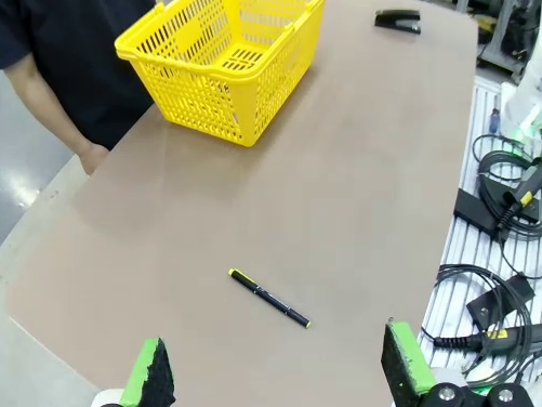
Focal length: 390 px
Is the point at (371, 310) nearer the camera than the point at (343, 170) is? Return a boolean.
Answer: True
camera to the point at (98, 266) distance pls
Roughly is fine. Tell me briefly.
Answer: 554 millimeters or so.
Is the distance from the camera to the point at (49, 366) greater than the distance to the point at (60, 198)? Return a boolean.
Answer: False
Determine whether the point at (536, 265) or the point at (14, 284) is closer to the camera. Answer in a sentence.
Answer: The point at (14, 284) is nearer the lens.
